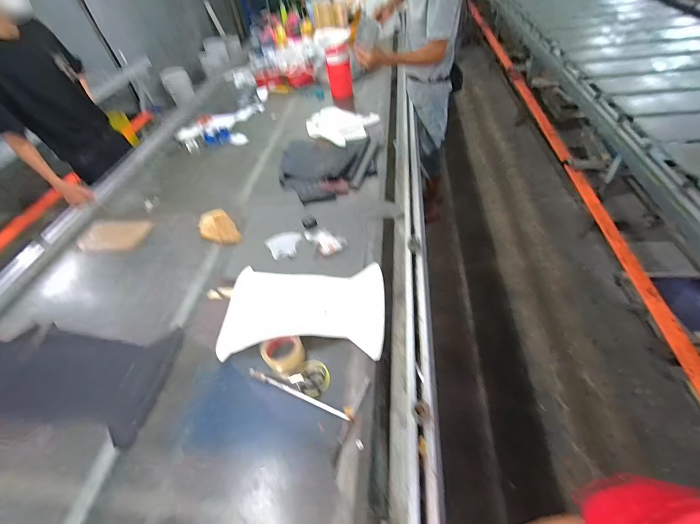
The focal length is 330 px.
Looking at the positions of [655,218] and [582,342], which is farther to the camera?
[655,218]

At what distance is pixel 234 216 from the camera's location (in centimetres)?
121.1

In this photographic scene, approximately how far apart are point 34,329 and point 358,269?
988 mm

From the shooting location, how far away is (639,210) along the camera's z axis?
1829 millimetres

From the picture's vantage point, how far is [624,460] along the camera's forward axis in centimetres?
115.4

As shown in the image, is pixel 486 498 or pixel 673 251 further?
pixel 673 251

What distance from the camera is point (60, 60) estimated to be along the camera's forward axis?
4.193 feet

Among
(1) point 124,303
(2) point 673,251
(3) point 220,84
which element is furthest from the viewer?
(3) point 220,84

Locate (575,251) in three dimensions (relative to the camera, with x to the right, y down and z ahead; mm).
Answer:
(1327, -62, 1910)

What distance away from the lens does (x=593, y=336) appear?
1.48 metres

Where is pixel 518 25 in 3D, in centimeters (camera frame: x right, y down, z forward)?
(101.7, -143.6, 197.0)

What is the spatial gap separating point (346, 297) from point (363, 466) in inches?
16.51

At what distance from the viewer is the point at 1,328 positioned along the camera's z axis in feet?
3.21

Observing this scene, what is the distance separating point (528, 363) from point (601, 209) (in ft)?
2.35

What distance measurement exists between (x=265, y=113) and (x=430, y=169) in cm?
99.3

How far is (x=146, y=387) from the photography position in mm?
815

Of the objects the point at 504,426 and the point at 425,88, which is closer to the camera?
the point at 504,426

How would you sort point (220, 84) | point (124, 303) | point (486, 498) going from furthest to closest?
point (220, 84), point (486, 498), point (124, 303)

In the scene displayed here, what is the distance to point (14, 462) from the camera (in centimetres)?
71.8

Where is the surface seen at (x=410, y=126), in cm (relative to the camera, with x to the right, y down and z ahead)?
(27.4, -61.2, 147.0)

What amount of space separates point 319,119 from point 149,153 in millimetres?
832

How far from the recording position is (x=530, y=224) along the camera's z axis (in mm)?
1953

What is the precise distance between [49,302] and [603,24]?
299.8cm
